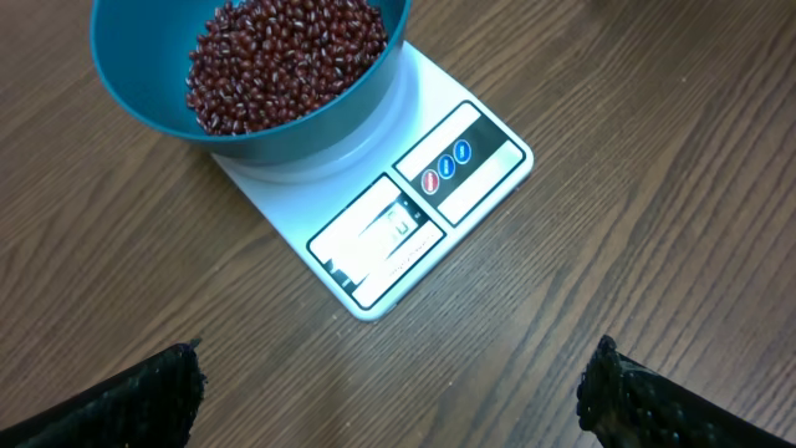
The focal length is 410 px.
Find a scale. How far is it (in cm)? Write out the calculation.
Location: (377, 204)
Edges: (290, 244), (463, 87)
Apparent size = √((463 − 290)² + (244 − 87)²) = 234 px
Physical size ≈ 15.1 cm
Distance = focal length × physical size ÷ apparent size = 410 × 15.1 ÷ 234 = 26.5 cm
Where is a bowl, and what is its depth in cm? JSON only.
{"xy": [144, 30], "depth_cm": 22.9}
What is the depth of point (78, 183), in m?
0.298
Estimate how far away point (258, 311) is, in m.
0.257
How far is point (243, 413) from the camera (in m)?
0.240
